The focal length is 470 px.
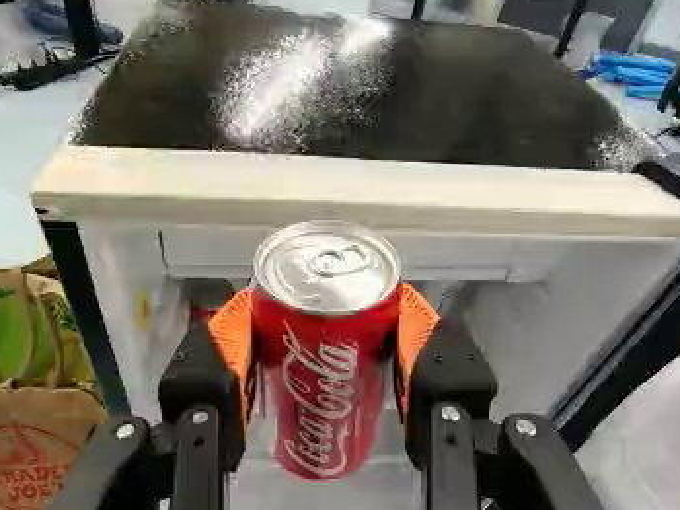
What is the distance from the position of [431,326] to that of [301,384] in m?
0.052

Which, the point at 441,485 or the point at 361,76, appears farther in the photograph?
the point at 361,76

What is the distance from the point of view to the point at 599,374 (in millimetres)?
434

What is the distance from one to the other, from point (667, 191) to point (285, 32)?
38.2 cm

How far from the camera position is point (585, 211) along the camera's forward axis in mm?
310

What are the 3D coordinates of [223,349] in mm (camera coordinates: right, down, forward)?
(-38, 30, 151)

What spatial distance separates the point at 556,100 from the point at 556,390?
28.5 cm

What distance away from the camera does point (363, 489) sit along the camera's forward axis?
888 millimetres

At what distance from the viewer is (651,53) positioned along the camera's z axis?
112.60 inches

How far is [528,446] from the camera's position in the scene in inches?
4.77

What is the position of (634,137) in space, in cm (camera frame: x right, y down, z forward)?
(25.4, -10.2, 40.6)

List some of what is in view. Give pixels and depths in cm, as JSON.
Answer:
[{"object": "yellow-green bag", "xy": [28, 324], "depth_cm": 89.9}, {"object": "brown paper bag", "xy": [0, 470], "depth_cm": 71.3}, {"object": "fridge", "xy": [388, 191], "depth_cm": 29.2}]

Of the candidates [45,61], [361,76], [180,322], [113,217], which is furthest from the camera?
[45,61]

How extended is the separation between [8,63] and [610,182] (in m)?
2.517

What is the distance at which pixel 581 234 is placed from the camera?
12.49 inches

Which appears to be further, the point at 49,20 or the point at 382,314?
the point at 49,20

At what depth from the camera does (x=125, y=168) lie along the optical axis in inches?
10.84

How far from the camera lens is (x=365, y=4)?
337.0 centimetres
